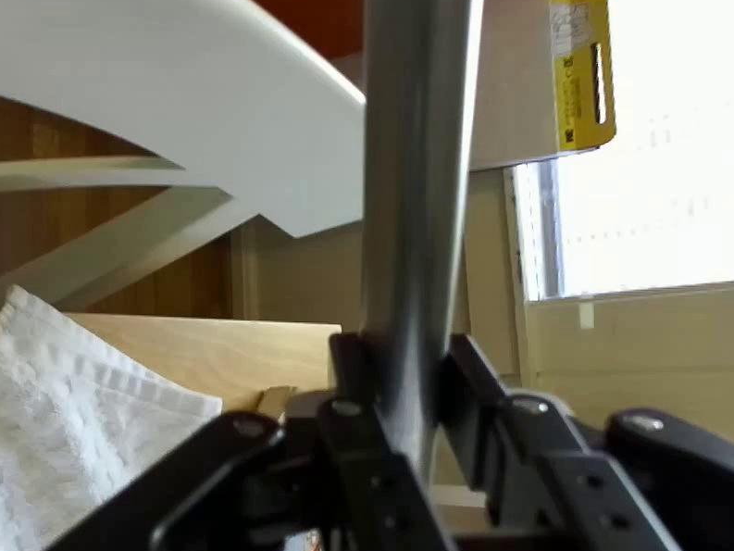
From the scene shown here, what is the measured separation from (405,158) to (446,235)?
0.019 meters

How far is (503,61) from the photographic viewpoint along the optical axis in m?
1.231

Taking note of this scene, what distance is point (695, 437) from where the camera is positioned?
0.123 metres

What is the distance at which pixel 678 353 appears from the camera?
3.655 feet

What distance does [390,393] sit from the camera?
155 millimetres

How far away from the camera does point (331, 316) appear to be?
1434 mm

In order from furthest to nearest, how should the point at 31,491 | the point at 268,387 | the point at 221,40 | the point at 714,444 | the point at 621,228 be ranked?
the point at 621,228 → the point at 268,387 → the point at 31,491 → the point at 221,40 → the point at 714,444

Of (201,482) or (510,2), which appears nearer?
(201,482)

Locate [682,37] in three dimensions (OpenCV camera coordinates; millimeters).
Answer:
(499, -381, 1174)

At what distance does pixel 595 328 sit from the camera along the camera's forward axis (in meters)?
1.169

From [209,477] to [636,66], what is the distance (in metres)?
1.250

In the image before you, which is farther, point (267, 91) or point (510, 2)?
point (510, 2)

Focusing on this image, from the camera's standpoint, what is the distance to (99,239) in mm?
462

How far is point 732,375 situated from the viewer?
108.0 centimetres

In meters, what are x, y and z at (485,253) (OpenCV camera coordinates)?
(0.207, -0.039, 1.247)

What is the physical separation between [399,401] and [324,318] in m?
1.296

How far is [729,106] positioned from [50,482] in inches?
44.99

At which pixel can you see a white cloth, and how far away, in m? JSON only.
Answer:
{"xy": [46, 447], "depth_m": 0.314}
